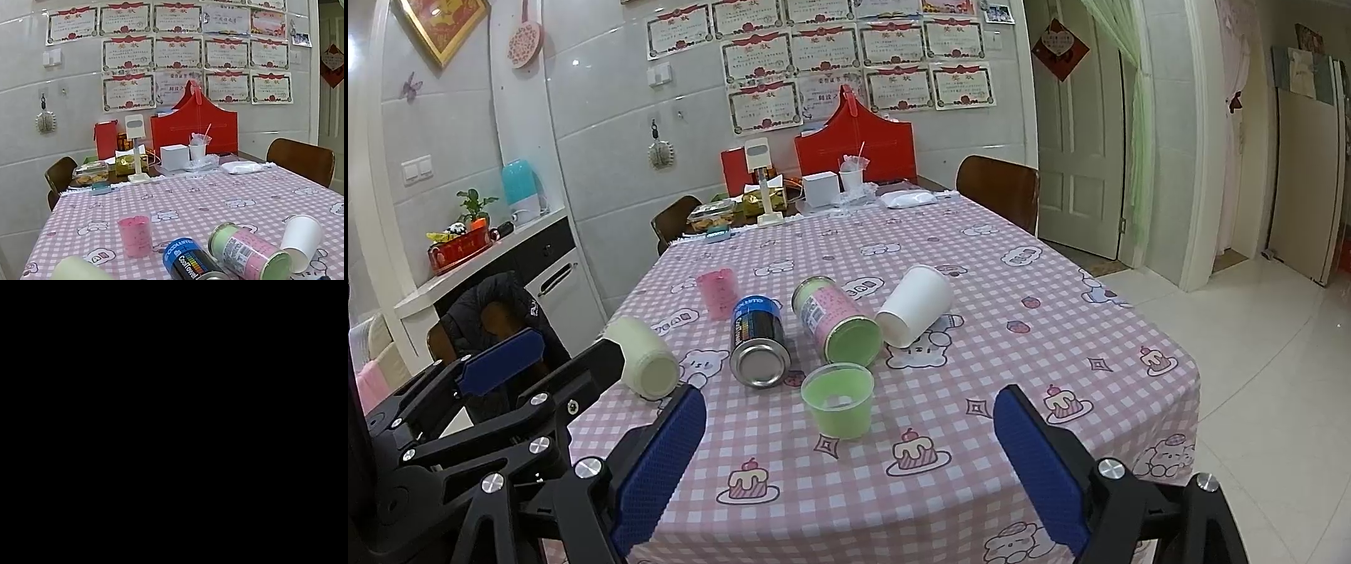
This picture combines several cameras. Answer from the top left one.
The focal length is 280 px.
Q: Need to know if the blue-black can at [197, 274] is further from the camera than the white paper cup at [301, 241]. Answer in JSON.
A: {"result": false}
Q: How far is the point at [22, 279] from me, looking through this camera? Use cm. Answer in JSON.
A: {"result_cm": 43.2}
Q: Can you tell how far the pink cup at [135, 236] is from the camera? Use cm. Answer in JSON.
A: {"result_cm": 48.0}
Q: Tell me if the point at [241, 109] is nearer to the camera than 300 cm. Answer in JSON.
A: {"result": true}
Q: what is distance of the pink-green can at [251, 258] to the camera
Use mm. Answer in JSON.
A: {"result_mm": 353}
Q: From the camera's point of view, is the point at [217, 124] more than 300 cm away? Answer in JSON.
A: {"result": false}
